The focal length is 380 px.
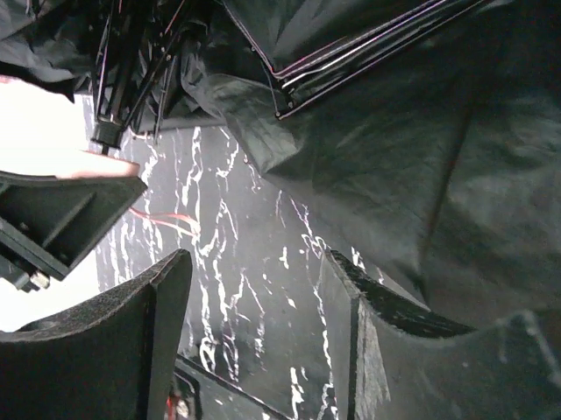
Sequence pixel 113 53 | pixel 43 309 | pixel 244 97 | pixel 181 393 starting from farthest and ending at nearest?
pixel 43 309 > pixel 181 393 > pixel 113 53 > pixel 244 97

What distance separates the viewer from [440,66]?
0.626 ft

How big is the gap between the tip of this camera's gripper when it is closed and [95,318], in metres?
0.076

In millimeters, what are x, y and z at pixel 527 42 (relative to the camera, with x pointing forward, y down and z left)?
(166, -73, -108)

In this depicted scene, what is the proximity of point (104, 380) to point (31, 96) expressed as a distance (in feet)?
2.457

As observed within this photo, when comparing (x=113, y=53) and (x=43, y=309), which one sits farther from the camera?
(x=43, y=309)

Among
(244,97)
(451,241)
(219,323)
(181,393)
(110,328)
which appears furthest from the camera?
(181,393)

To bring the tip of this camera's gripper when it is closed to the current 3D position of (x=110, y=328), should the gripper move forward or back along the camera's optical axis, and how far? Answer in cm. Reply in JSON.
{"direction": "back", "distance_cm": 7.4}

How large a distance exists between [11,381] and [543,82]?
202 mm

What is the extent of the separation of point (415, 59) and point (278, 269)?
0.578ft

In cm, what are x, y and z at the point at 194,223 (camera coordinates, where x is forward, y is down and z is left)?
(39.3, 1.4, 9.0)

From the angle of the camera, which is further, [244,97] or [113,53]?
[113,53]

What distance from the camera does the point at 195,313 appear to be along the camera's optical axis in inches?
15.91

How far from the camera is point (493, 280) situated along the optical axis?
0.600ft

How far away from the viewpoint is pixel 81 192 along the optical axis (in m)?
0.247

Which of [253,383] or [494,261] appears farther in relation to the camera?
[253,383]

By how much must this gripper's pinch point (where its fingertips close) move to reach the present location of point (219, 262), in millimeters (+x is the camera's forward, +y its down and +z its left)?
(213, 32, 48)

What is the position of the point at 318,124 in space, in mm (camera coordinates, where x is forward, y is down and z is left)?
(217, -48, -22)

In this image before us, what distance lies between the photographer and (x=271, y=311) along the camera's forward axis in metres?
0.310

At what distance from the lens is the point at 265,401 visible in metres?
0.324

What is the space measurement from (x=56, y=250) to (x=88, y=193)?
0.041 m

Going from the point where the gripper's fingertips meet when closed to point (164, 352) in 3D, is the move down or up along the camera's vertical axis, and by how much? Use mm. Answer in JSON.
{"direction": "down", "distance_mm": 23}

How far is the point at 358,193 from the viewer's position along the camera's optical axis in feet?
0.710

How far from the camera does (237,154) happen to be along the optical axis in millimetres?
329

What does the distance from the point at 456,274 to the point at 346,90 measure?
0.113 m

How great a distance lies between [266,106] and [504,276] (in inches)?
6.11

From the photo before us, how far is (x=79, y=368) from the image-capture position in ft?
0.201
